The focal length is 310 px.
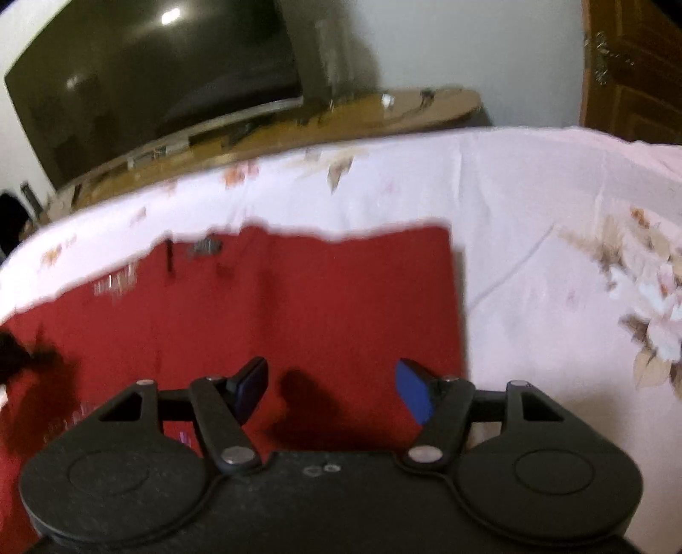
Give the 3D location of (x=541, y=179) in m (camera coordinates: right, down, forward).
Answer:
(0.227, -0.117, 0.273)

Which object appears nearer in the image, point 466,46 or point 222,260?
point 222,260

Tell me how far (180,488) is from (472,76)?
1169 mm

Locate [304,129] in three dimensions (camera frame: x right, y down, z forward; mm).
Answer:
(-70, -396, 721)

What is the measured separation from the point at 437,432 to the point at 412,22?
1099 mm

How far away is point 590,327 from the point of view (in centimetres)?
15.9

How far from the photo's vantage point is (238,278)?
0.793ft

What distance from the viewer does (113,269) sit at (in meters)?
0.31

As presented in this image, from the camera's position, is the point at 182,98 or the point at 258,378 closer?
the point at 258,378

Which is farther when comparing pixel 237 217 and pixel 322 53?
pixel 322 53

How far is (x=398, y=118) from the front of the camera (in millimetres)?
677

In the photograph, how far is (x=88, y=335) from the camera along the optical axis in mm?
236

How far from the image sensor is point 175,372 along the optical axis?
18.9 centimetres

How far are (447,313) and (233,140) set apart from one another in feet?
2.60

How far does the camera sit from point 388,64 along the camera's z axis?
82.9 centimetres

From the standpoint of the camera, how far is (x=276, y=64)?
0.66m

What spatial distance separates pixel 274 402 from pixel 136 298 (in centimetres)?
18.6

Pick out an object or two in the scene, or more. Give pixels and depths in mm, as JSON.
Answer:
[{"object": "floral bedsheet", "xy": [533, 239], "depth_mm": 221}]
